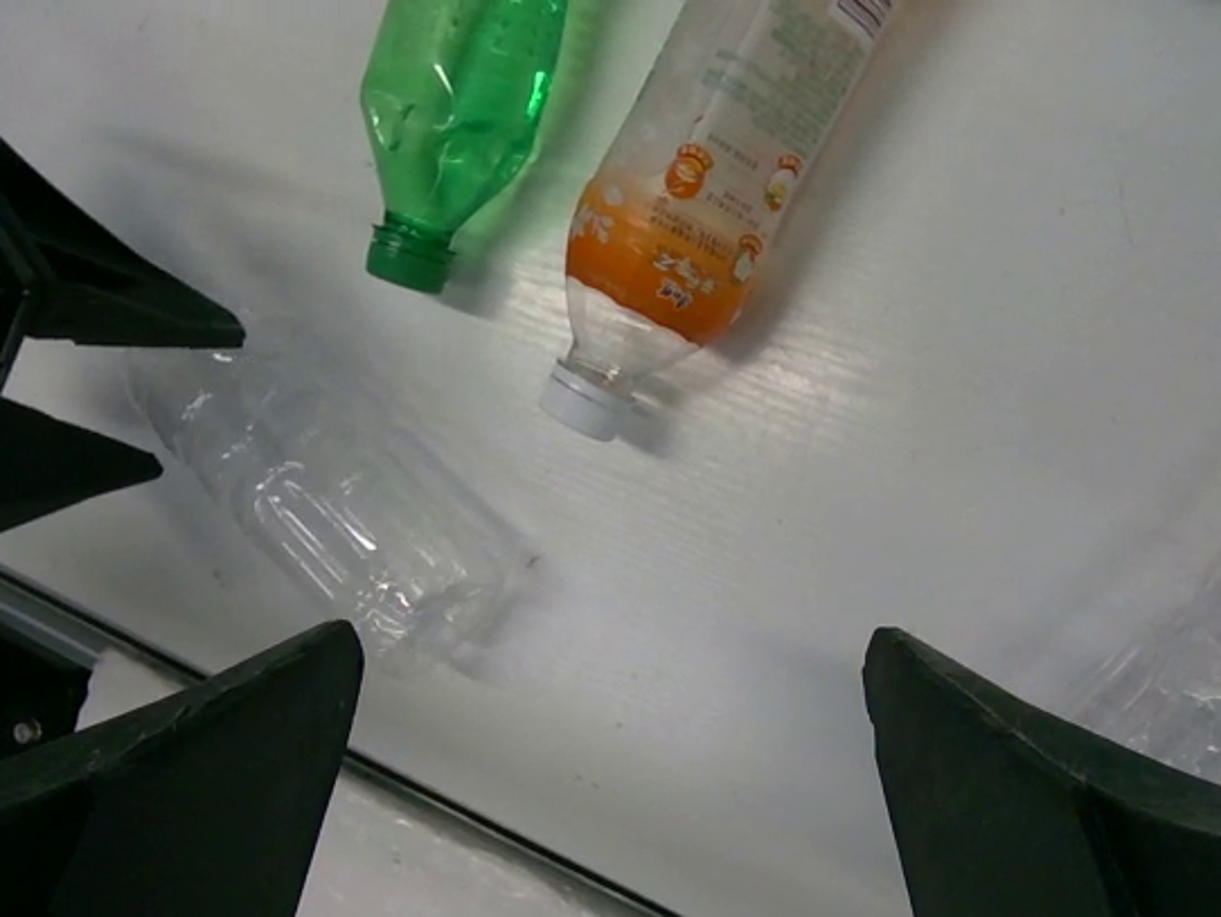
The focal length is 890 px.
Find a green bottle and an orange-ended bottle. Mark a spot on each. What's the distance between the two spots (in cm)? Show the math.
Green bottle: pixel (465, 113), depth ~ 30.8 cm
Orange-ended bottle: pixel (713, 183), depth ~ 26.0 cm
Offset in the image plane ~ 9.4 cm
Depth offset = 30.8 - 26.0 = 4.8 cm
Straight-line distance = sqrt(offset in the image plane**2 + depth offset**2) = sqrt(9.4**2 + 4.8**2) = 10.6 cm
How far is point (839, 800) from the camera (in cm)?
31.9
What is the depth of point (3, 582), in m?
0.45
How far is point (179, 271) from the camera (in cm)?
40.0
